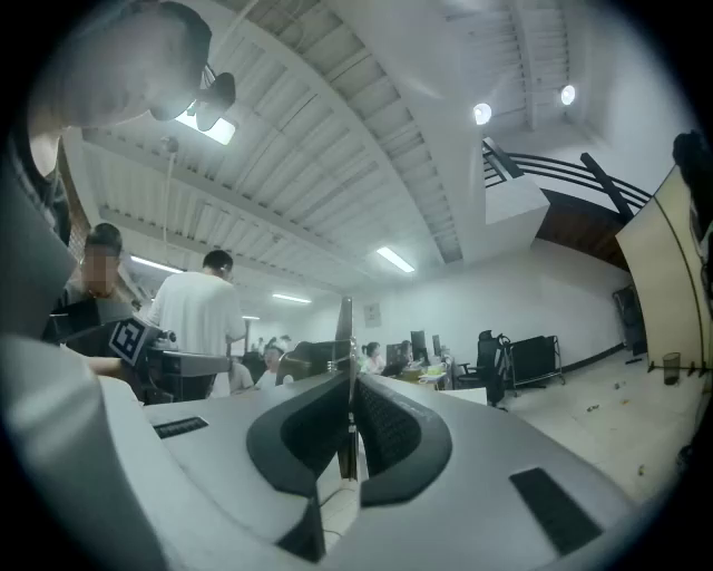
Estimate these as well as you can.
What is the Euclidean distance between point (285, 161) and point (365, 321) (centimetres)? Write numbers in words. Four hundred thirty-eight centimetres
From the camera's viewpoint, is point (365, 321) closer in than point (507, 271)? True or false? False
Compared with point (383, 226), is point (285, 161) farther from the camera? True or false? False
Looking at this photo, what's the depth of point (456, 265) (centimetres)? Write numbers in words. Four hundred four centimetres
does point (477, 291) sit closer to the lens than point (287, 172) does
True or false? False
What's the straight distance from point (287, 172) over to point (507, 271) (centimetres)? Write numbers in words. Four hundred ninety-one centimetres
